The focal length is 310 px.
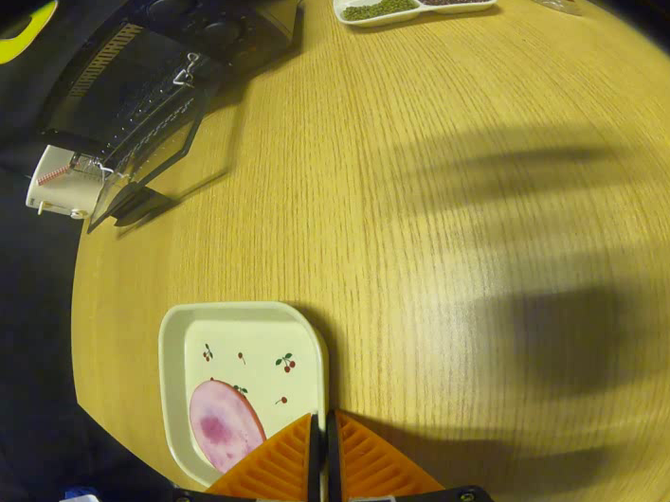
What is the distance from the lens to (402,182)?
0.498 ft

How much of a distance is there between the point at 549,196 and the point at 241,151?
0.727 ft

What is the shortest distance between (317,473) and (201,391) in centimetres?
13.3

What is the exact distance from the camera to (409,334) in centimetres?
12.9

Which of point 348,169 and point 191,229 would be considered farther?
point 191,229

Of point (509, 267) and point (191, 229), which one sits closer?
point (509, 267)

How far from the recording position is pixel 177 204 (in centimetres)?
26.8

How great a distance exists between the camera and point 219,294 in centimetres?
20.2

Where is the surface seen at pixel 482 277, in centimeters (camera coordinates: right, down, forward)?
(6.4, 1.1, 12.0)

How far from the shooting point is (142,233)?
11.80 inches

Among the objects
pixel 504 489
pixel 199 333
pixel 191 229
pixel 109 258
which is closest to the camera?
pixel 504 489

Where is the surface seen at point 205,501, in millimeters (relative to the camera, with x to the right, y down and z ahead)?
(-35, 75, 48)

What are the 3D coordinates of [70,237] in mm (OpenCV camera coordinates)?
(-961, -106, 800)

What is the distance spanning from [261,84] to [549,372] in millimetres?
331

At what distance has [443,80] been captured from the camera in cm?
15.4

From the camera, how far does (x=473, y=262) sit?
0.123 meters

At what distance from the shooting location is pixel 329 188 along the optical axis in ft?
0.573

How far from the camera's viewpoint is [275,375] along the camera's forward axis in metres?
0.154

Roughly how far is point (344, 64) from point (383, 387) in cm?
25.6

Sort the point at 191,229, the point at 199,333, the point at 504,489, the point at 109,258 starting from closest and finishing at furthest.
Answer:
the point at 504,489 → the point at 199,333 → the point at 191,229 → the point at 109,258

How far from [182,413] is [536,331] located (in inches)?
9.43

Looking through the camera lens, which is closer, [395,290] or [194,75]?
[395,290]

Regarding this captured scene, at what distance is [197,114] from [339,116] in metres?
0.120
